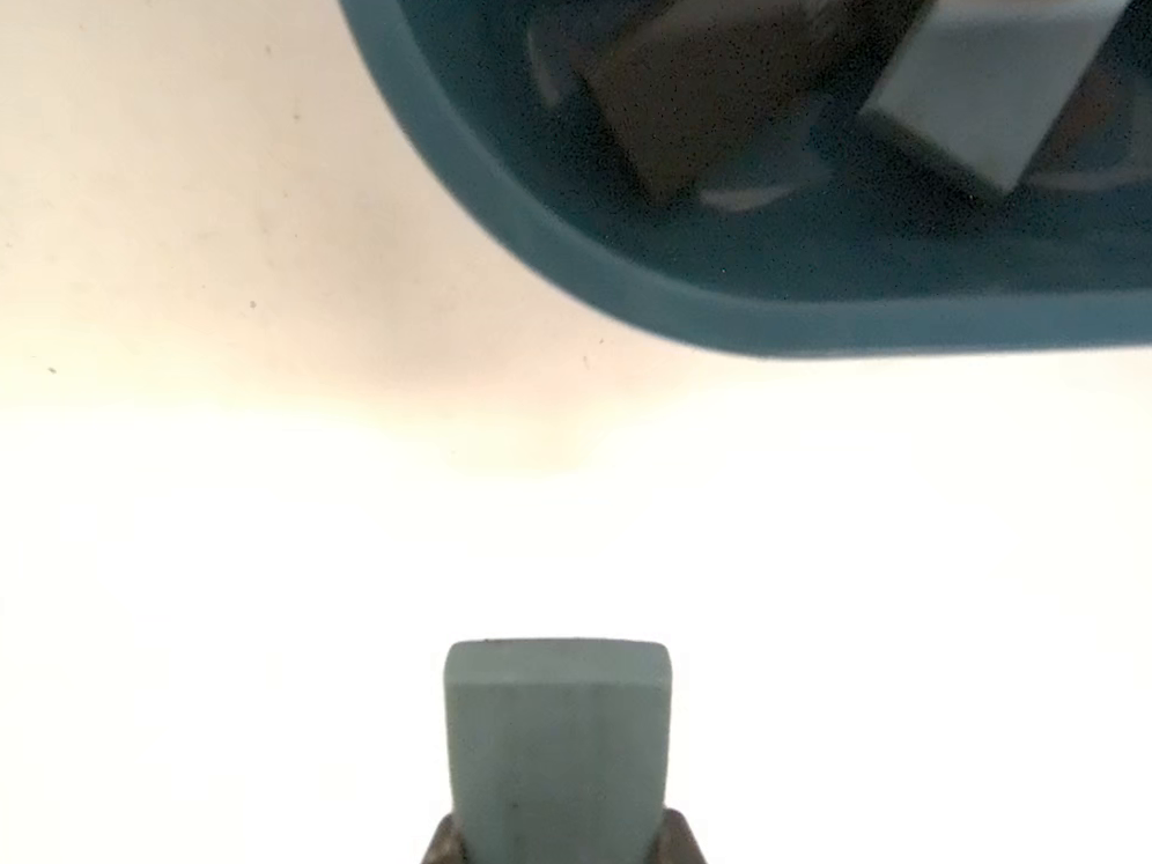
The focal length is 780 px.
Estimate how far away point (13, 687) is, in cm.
16.6
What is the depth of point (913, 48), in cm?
11.7
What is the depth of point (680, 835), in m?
0.088
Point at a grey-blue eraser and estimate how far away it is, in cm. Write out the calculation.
Location: (559, 707)
Opposite edges: (463, 842), (652, 842)
Span in pixels = 652 - 463 = 189 px
True span ≈ 2.1 cm
Depth = focal length * true span / span in pixels = 780 * 2.1 / 189 = 8.7 cm
